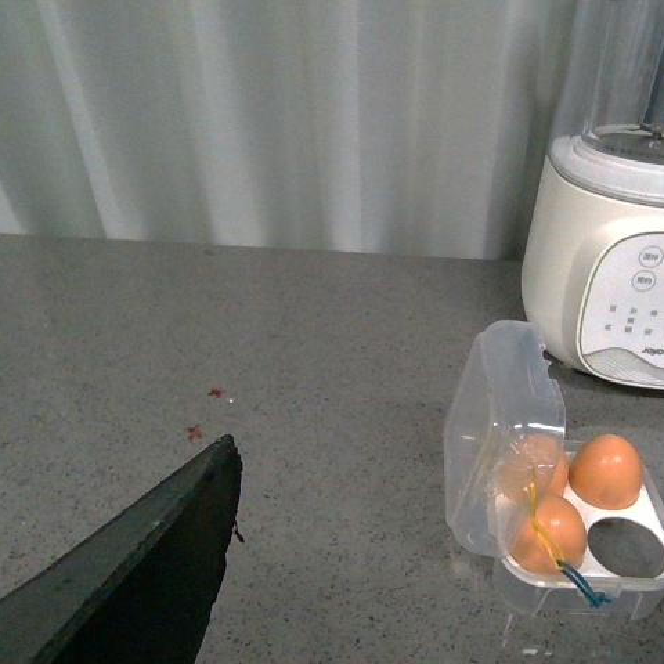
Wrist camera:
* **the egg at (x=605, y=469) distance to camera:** 32.1cm
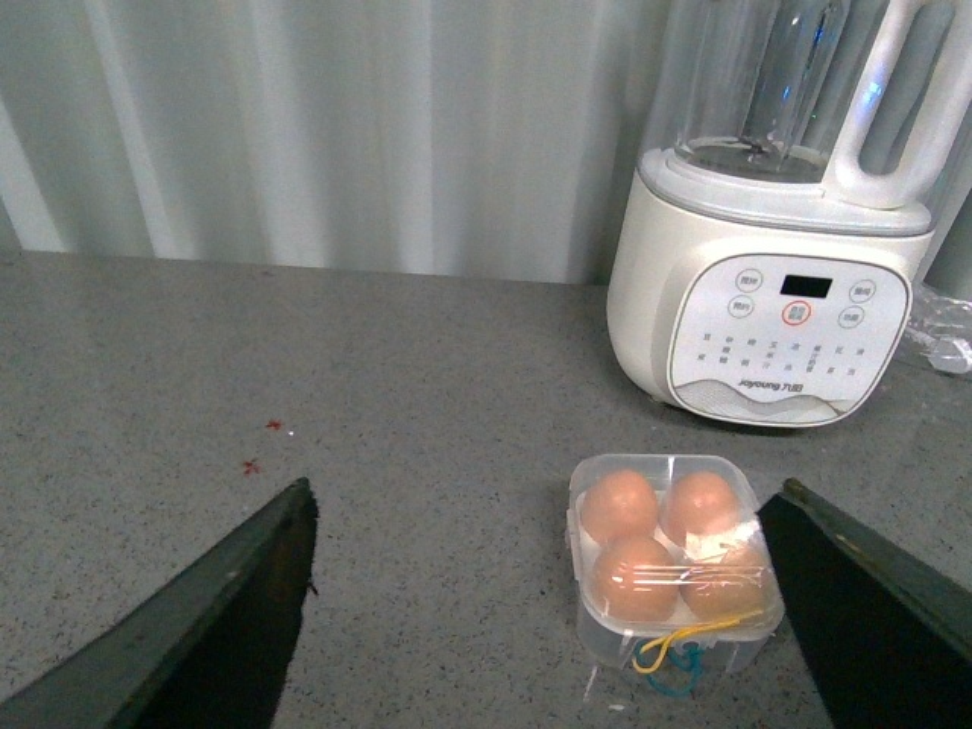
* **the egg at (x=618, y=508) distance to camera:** 32.5cm
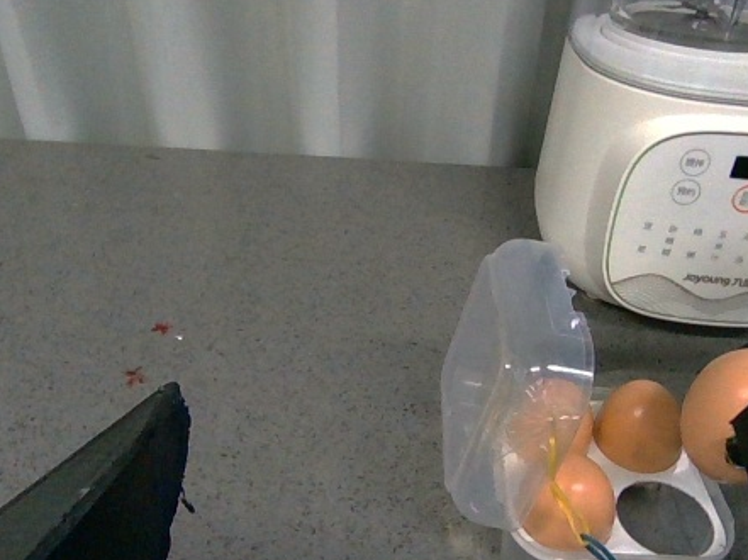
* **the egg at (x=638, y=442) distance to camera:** 31.9cm
